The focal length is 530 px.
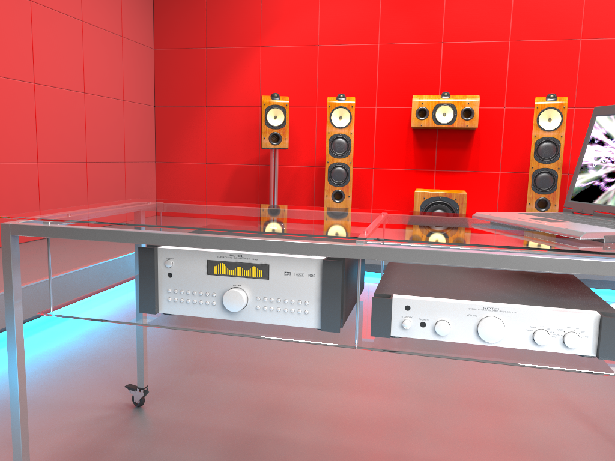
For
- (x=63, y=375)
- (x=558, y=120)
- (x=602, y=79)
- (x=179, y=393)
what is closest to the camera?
(x=179, y=393)

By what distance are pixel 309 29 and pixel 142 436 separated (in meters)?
3.67

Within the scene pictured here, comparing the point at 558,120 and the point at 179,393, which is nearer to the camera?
the point at 179,393

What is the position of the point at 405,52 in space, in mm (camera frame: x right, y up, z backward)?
(785, 1423, -4255)

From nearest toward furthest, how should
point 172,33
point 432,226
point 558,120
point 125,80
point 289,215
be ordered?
1. point 432,226
2. point 289,215
3. point 558,120
4. point 125,80
5. point 172,33

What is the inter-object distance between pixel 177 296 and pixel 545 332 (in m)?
0.72

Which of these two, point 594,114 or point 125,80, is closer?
point 594,114

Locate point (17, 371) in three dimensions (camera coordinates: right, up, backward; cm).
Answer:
(-65, -31, -119)

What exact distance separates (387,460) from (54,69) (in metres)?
3.29

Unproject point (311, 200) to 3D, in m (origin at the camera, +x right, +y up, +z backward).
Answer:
(0.03, 0.26, -4.59)

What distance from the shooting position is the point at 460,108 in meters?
4.00

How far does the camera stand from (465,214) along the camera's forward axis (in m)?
1.43

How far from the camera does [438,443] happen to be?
1.58m

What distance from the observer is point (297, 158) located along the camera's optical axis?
457cm

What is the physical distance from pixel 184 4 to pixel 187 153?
1282 mm

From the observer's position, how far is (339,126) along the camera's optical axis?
3.91 metres

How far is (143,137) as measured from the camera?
15.3ft

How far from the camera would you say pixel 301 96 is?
450 cm

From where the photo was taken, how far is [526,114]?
411cm

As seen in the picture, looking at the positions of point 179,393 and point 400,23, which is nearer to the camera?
point 179,393

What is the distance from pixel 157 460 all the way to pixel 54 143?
9.08ft

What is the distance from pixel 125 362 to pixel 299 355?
70 centimetres

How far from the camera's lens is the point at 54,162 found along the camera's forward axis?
3.60m
